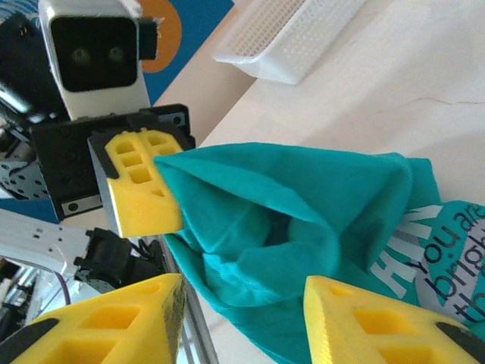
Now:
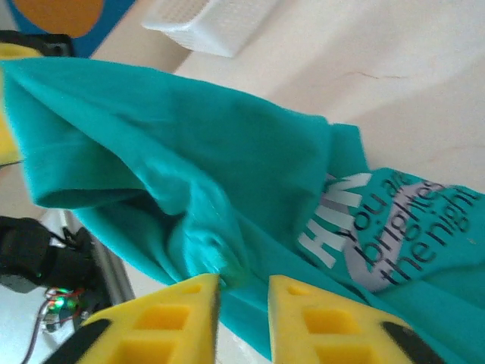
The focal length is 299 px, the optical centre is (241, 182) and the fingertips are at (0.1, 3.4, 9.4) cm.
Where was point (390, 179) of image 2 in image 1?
[463, 212]
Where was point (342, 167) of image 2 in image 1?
[413, 199]
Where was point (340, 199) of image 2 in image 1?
[410, 230]
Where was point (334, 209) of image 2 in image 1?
[404, 240]
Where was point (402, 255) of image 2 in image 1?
[478, 291]
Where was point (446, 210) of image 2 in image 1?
out of view
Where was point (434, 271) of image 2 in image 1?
out of view
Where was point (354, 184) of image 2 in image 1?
[424, 216]
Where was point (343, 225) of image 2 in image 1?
[414, 256]
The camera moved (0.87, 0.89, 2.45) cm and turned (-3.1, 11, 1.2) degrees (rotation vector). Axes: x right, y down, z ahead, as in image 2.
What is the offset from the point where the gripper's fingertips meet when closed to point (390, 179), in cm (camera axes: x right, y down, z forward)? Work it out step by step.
Same point in image 1: (463, 212)
Lens distortion: small
With the camera's turn undone = (463, 212) rotated by (3.1, -11, -1.2) degrees = (384, 190)
Disparity in y = 190 - 179 = 11 px
Pixels from centre = 190 - 182 = 8 px
Depth = (focal length * move down - pixels from centre * move ahead) / disparity = (299 * 0.89 - 8 * 2.45) / 11 = (266.11 - 19.6) / 11 = 246.51 / 11 = 22.4 cm
Right of the camera = (x - centre x) * depth / focal length = (390 - 241) * 22.4 / 299 = 11.2 cm
Down from the camera = (y - centre y) * depth / focal length = (179 - 182) * 22.4 / 299 = -0.2 cm
From the fingertips = (right, down, depth) - fingertips = (11.2, -0.2, 22.4) - (0.1, 3.4, 9.4) = (11.1, -3.6, 13.0) cm
Between the fingers? no
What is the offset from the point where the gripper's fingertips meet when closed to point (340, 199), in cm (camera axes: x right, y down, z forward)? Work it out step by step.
Same point in image 1: (410, 230)
Lens distortion: small
With the camera's turn undone = (410, 230) rotated by (3.1, -11, -1.2) degrees = (341, 208)
Disparity in y = 208 - 199 = 9 px, too small to triangulate
Depth: about 23.7 cm
Right of the camera = (x - centre x) * depth / focal length = (340 - 241) * 23.7 / 299 = 7.8 cm
Down from the camera = (y - centre y) * depth / focal length = (199 - 182) * 23.7 / 299 = 1.3 cm
From the fingertips = (right, down, depth) - fingertips = (7.8, 1.3, 23.7) - (0.1, 3.4, 9.4) = (7.7, -2.1, 14.3) cm
Between the fingers? no
